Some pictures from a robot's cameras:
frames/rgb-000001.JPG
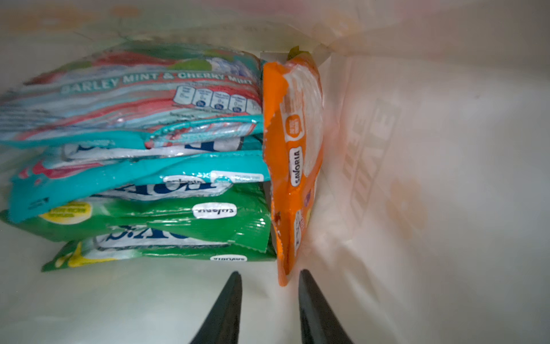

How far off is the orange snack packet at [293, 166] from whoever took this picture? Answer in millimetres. 103 millimetres
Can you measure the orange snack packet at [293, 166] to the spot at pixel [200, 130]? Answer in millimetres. 54 millimetres
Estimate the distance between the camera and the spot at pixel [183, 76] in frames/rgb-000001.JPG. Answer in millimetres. 110 millimetres
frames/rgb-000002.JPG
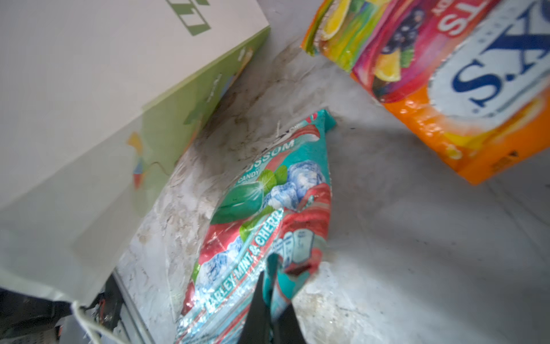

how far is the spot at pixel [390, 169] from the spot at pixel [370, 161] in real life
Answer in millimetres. 13 millimetres
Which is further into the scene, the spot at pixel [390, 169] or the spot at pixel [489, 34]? the spot at pixel [390, 169]
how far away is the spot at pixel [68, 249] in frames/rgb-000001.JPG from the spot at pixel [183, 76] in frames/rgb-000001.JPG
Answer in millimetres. 125 millimetres
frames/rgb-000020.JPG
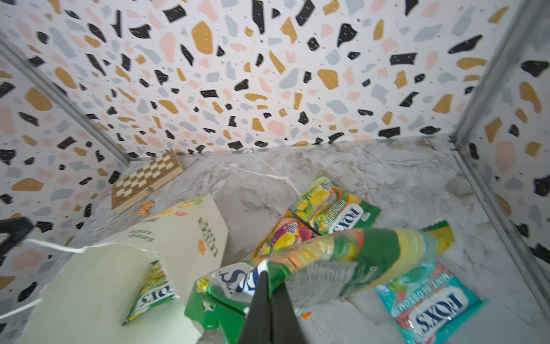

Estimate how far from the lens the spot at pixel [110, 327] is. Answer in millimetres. 318 millimetres
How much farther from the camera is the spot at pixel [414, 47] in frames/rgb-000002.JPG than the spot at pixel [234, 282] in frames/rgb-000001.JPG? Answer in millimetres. 22 millimetres
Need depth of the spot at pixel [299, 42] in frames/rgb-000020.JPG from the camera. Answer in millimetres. 437 millimetres
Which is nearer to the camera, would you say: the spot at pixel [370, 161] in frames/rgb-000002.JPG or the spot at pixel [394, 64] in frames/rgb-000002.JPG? the spot at pixel [394, 64] in frames/rgb-000002.JPG
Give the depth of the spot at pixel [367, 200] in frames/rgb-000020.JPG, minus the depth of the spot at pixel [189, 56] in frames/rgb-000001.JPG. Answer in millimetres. 326 millimetres
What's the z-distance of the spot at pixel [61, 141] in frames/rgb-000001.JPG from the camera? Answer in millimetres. 96 millimetres
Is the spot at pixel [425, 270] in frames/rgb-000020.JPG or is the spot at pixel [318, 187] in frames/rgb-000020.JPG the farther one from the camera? the spot at pixel [318, 187] in frames/rgb-000020.JPG
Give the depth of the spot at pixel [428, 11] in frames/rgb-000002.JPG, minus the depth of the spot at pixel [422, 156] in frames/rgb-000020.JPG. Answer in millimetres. -386 millimetres
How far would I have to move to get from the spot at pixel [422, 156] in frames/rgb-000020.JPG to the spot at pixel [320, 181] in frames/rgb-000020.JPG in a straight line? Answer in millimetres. 268 millimetres
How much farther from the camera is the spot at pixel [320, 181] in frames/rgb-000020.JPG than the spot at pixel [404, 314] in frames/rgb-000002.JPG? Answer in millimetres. 364 millimetres
